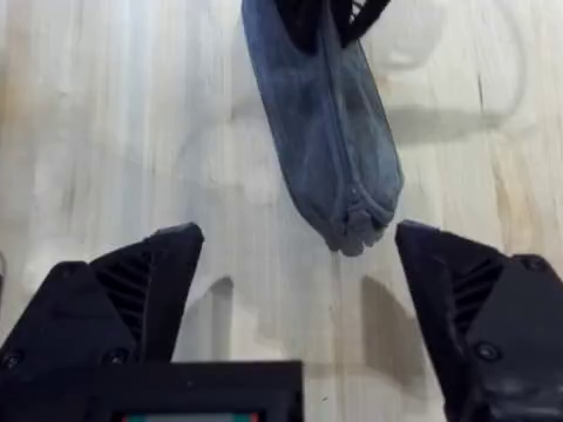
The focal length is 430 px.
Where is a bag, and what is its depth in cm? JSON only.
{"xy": [336, 151], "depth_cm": 26.6}
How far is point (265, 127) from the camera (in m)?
0.350
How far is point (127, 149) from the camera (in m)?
0.341
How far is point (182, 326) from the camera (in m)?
0.313
